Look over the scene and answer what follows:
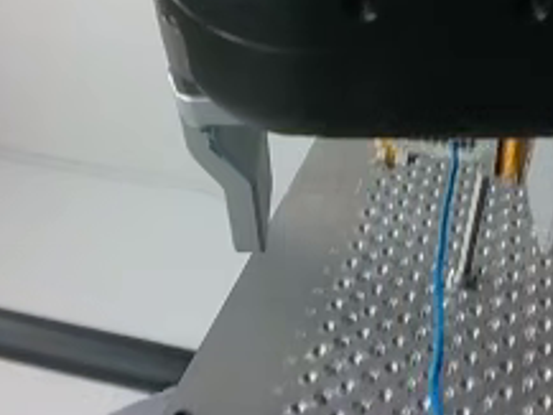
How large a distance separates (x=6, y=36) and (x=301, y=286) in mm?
1450

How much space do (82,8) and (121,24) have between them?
0.280 ft

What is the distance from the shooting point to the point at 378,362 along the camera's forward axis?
415 mm

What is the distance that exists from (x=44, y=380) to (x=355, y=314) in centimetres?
100.9

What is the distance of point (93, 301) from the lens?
4.893 feet

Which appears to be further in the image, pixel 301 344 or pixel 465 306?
pixel 465 306

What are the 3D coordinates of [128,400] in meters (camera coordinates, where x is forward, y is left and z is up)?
(1.303, 0.239, -0.316)

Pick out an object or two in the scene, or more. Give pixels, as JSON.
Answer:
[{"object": "thin blue cable", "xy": [439, 296]}]

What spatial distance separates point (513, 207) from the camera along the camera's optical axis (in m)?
0.543

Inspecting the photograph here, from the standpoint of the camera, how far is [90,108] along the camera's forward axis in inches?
69.18

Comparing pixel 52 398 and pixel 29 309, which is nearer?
pixel 52 398

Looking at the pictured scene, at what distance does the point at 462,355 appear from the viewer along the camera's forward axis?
421 millimetres

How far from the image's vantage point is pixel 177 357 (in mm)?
459

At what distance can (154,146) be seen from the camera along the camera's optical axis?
1.763 m

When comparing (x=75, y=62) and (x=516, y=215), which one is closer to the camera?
(x=516, y=215)

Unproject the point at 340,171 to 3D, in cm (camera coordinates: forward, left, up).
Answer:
(57.7, -4.8, 2.7)

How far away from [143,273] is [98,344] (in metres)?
1.109

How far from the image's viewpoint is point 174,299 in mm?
1501
